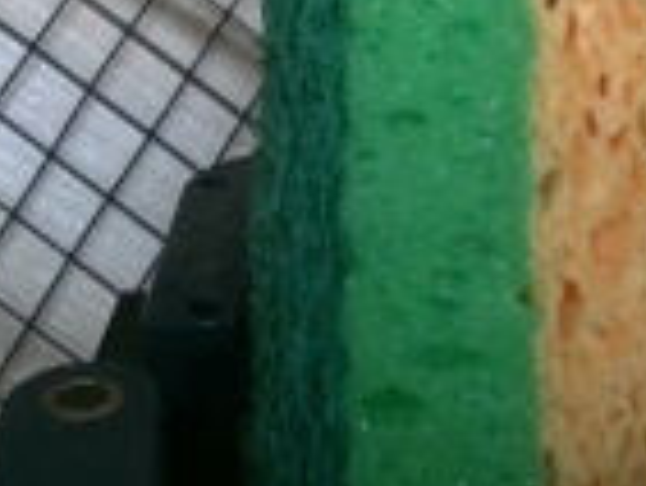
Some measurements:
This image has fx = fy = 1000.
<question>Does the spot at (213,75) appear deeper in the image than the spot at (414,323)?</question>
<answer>Yes</answer>
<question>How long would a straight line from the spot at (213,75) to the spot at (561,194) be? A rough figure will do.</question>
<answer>12 cm</answer>
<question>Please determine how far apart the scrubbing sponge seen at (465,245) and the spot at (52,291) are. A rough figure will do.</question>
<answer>12 cm</answer>
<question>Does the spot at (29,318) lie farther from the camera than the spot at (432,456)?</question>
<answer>Yes</answer>
